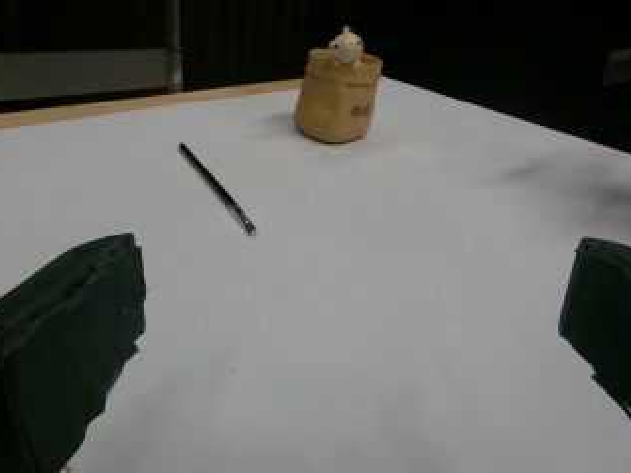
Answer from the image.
Estimate the distance between the camera and the spot at (359, 75). A rough figure will do. Say it as you would aloud. forty centimetres
What's the depth of the spot at (227, 347) in this frame? A rough figure will do. Say it as you would aloud. nineteen centimetres
closest to cam between the spot at (192, 38) and the spot at (280, 369)? the spot at (280, 369)
How far is the spot at (320, 397) from me, looking through this camera? A rough figure will do. Say it as you would aloud. eighteen centimetres
How much distance separates the camera from the spot at (75, 170)? A rough figure will do. Say it as you would aloud. thirty-one centimetres
So is the spot at (419, 373) further from the camera than 40 centimetres, would you say? no
